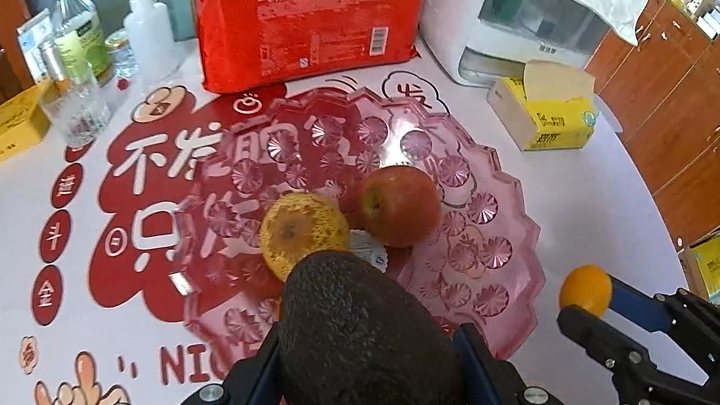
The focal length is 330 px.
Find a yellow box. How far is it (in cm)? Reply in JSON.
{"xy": [547, 109], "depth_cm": 35.6}
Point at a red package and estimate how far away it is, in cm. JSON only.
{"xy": [309, 21], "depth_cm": 30.4}
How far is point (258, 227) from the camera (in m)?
0.262
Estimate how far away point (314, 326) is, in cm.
9.0
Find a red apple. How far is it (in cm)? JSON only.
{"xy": [399, 202], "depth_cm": 25.6}
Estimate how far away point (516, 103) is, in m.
0.366
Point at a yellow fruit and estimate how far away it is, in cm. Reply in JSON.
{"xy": [303, 223], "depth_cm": 22.6}
